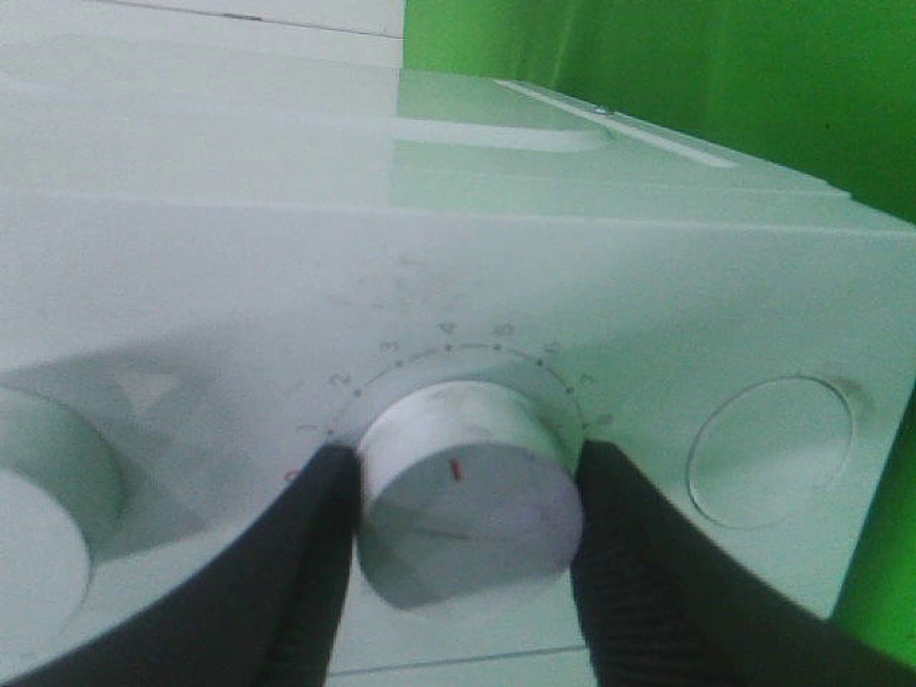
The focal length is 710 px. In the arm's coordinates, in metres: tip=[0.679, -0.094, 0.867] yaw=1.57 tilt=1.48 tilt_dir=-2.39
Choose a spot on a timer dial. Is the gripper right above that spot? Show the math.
Timer dial: pixel (474, 524)
Going straight down, the gripper lands at: (459, 503)
Error right in the image ≈ 0.013 m
Error up in the image ≈ -0.006 m
Image right, in the arm's axes = (cos(yaw), sin(yaw)) = (cos(1.57), sin(1.57)) = (0.001, 1.000)
Image up, in the arm's axes = (-sin(yaw), cos(yaw)) = (-1.000, 0.001)
Move = error right * image right + error up * image up = 0.013 * (0.001, 1.000) + (-0.006) * (-1.000, 0.001) = (0.006, 0.013) m
Target = tip + move = (0.679, -0.094) + (0.006, 0.013) = (0.685, -0.081) m
Distance to move = sqrt(0.006^2 + 0.013^2) = 0.014 m
Lined up (within 0.02 m)? 0.014 < 0.02, so yes
